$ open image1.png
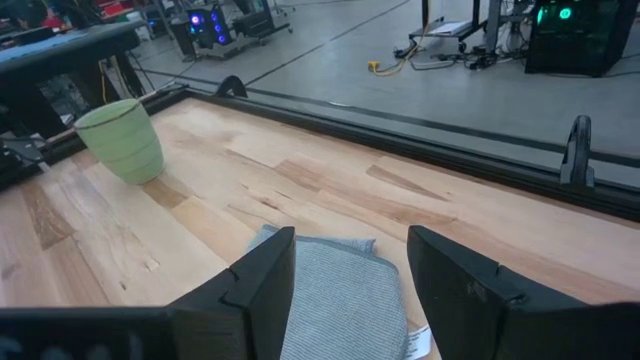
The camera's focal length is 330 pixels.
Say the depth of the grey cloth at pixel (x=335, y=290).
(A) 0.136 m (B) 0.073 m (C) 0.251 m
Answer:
(C) 0.251 m
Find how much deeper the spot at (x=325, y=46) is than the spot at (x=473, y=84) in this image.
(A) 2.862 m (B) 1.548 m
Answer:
(B) 1.548 m
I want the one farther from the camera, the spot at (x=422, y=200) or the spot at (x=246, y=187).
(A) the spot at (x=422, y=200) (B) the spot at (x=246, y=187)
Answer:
(B) the spot at (x=246, y=187)
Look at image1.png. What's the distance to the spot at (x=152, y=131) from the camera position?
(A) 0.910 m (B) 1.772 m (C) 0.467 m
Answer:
(C) 0.467 m
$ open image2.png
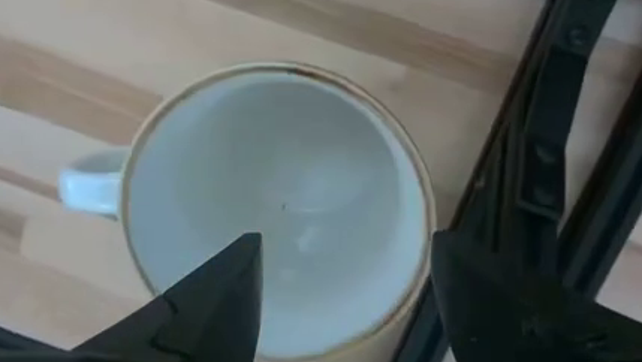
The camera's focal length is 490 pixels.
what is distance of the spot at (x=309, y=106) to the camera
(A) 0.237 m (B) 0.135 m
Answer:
(A) 0.237 m
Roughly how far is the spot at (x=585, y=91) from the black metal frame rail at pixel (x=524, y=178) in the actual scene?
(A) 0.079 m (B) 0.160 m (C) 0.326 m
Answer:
(A) 0.079 m
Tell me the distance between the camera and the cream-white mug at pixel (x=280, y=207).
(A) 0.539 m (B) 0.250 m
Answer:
(B) 0.250 m
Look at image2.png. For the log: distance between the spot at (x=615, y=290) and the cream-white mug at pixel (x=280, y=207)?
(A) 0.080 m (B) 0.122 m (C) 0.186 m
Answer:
(C) 0.186 m
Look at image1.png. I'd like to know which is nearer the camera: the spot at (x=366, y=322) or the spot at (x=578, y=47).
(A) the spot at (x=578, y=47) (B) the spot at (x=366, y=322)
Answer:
(B) the spot at (x=366, y=322)
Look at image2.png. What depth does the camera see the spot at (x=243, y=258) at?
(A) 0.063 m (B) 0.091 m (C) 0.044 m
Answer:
(B) 0.091 m
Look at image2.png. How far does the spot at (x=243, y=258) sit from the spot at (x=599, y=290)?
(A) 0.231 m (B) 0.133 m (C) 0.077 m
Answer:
(A) 0.231 m
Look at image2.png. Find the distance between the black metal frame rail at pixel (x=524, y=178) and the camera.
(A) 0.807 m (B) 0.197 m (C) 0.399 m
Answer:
(B) 0.197 m
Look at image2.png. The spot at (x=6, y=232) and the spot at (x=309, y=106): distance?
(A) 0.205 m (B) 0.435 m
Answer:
(A) 0.205 m
